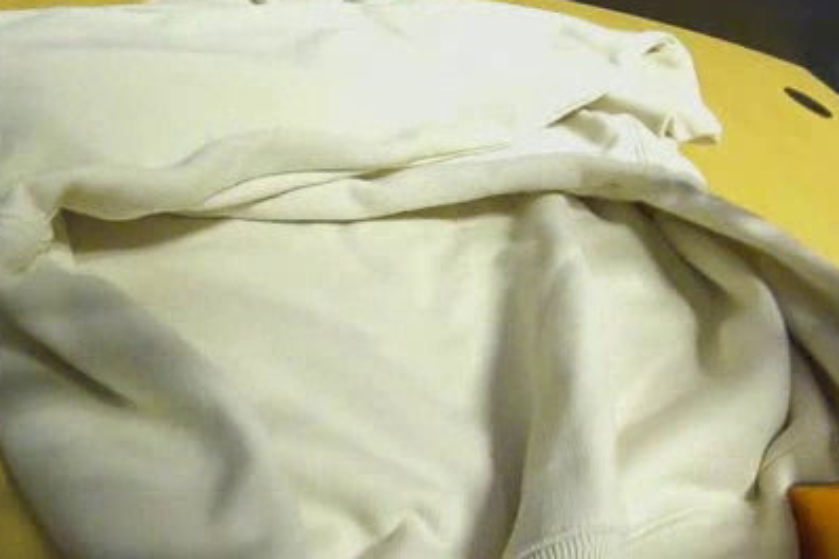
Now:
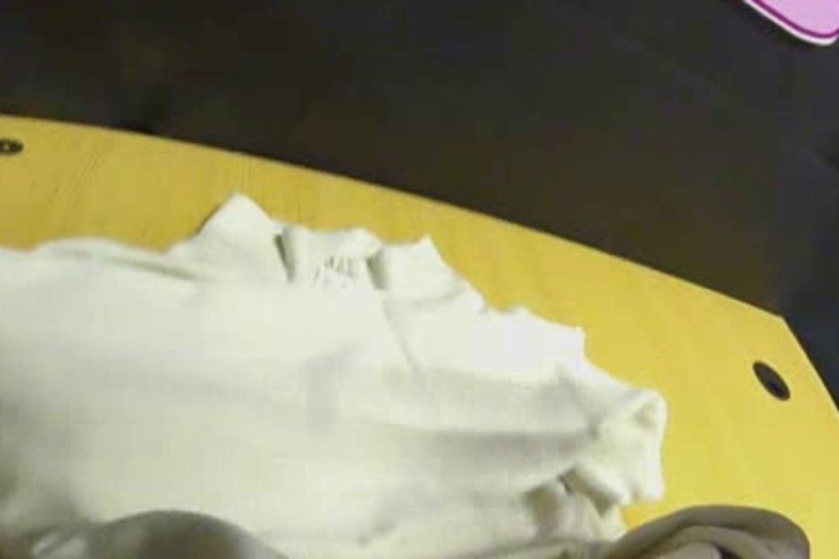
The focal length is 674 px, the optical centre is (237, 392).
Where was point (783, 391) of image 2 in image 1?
[823, 111]
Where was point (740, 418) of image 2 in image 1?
[788, 126]
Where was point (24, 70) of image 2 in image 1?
out of view
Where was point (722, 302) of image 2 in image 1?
[732, 47]
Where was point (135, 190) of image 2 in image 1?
[103, 4]
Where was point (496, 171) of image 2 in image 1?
out of view
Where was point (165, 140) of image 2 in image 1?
out of view
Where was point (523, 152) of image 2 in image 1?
out of view
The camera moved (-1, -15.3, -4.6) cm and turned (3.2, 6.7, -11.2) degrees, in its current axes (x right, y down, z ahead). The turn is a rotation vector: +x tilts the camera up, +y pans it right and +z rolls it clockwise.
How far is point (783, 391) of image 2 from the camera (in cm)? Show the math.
Same point in image 1: (823, 111)
Lens distortion: too large to triangulate
Depth ≈ 53.2 cm
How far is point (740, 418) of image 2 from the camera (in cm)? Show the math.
Same point in image 1: (788, 126)
Lens distortion: too large to triangulate
Depth ≈ 48.9 cm
